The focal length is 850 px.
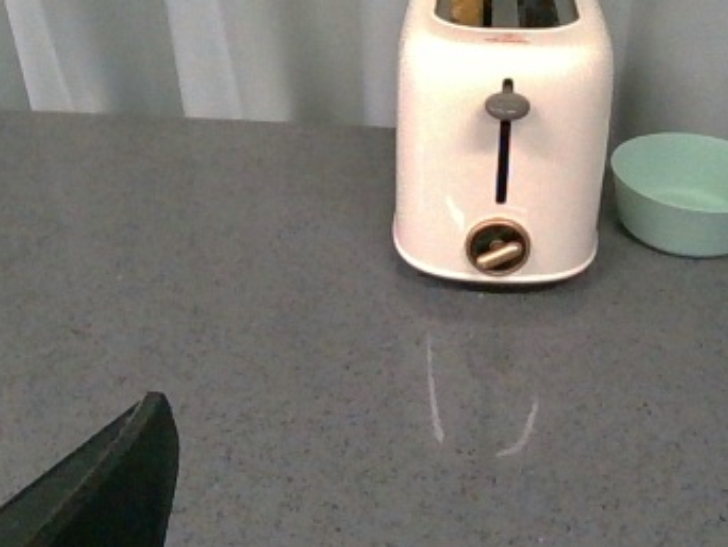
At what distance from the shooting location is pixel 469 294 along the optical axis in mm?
549

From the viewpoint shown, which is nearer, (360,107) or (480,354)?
(480,354)

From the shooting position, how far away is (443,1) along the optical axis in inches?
21.30

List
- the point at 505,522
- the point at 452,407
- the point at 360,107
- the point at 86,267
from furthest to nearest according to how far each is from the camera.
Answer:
1. the point at 360,107
2. the point at 86,267
3. the point at 452,407
4. the point at 505,522

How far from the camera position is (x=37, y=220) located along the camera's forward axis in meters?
0.651

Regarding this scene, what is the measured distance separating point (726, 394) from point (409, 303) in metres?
0.198

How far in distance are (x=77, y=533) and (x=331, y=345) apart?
0.432 metres

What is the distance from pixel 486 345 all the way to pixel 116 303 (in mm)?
238

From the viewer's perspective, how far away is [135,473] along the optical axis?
0.091m

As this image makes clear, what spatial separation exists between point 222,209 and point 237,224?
2.7cm

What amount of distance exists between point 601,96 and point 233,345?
0.854 ft

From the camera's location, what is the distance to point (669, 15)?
68.6 centimetres

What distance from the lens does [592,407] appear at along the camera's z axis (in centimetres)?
45.9

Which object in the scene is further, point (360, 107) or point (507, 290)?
point (360, 107)

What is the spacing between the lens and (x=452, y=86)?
47.2cm

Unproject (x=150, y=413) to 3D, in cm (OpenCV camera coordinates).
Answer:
(-2.3, 1.5, 9.6)

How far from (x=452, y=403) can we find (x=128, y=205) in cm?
32.8

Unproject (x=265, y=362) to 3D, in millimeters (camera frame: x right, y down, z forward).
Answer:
(-57, 52, 500)

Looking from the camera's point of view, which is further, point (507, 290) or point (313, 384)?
point (507, 290)

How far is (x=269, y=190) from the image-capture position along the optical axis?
68.0cm

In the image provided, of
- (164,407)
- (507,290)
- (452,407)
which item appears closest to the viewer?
(164,407)

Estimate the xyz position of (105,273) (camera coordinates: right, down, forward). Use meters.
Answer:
(-0.173, 0.000, 0.586)

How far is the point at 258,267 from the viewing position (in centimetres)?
58.6
